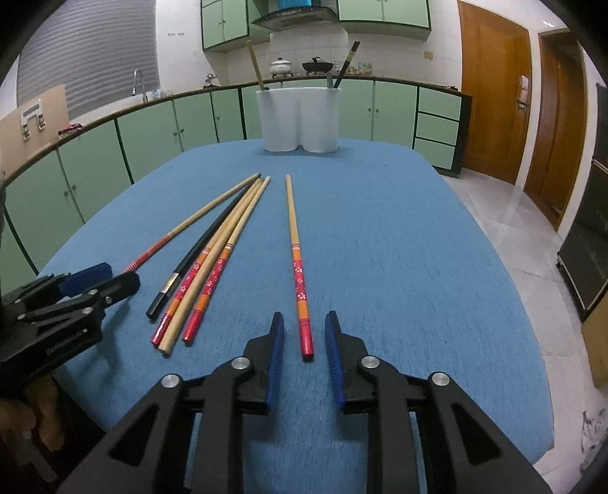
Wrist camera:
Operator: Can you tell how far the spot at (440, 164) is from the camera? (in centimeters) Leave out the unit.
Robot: 168.1
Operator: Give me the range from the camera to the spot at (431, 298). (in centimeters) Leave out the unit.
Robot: 14.2
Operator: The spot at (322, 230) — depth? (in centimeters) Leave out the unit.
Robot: 20.5
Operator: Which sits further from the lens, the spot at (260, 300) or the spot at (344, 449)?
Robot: spot at (260, 300)
